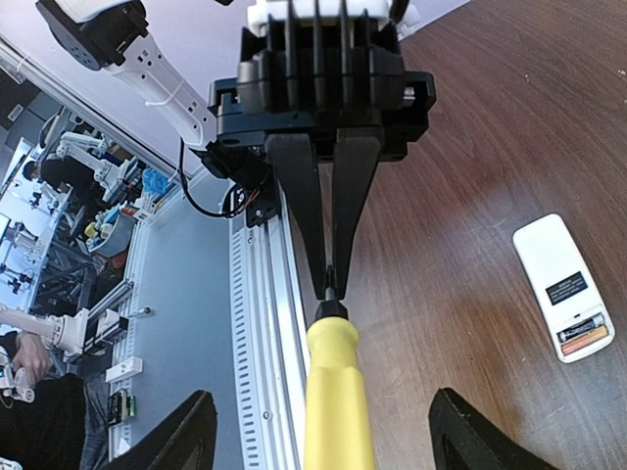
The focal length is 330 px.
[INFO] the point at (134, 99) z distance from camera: 616 mm
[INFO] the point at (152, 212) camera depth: 875 mm
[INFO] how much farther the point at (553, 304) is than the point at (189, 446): 159 mm
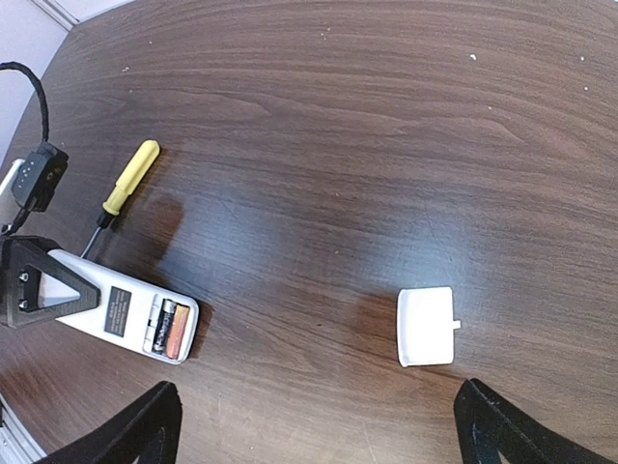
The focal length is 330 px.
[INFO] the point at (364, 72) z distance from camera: 251 mm
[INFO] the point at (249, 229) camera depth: 243 mm
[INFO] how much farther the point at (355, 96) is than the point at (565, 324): 80 mm
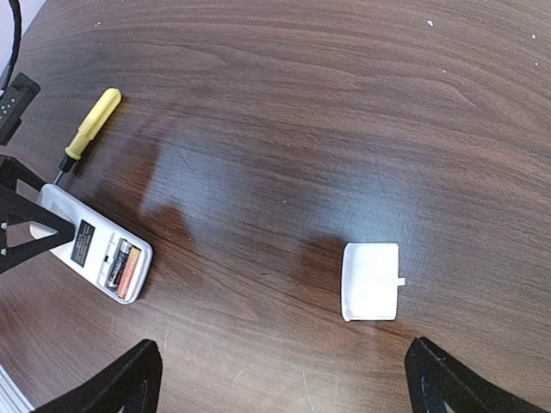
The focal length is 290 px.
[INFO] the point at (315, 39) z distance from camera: 216 mm
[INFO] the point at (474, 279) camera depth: 159 mm
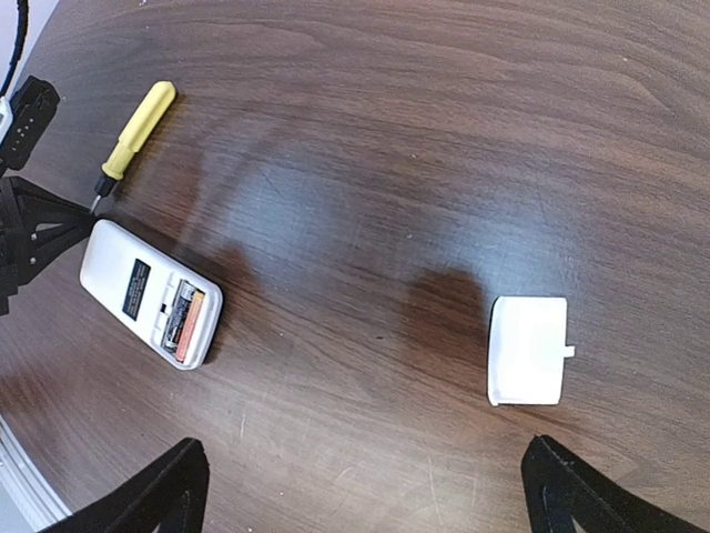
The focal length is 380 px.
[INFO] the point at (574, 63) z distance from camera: 161 mm
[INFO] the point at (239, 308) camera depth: 202 mm
